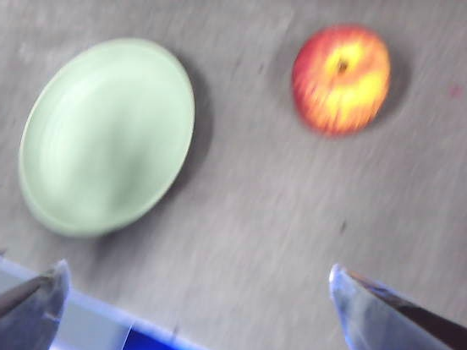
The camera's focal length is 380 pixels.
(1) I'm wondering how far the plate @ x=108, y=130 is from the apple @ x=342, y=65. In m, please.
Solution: Roughly 0.243 meters
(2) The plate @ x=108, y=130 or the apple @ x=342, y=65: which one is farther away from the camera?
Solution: The plate
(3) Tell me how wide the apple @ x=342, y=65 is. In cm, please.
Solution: Roughly 6.5 centimeters
